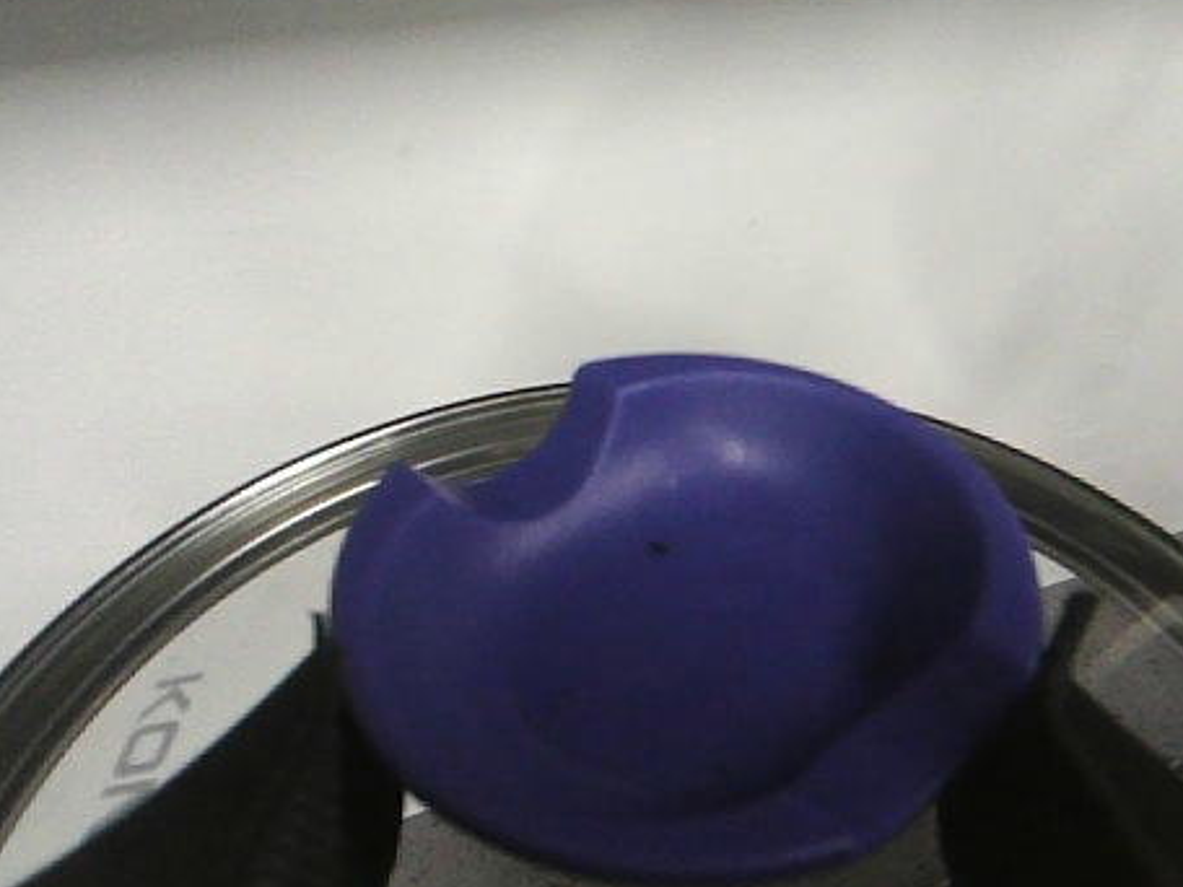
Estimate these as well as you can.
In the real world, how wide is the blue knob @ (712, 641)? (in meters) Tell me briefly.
In reality, the blue knob @ (712, 641) is 0.06 m wide.
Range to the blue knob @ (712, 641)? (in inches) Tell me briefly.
Looking through the camera, the blue knob @ (712, 641) is about 4 in away.
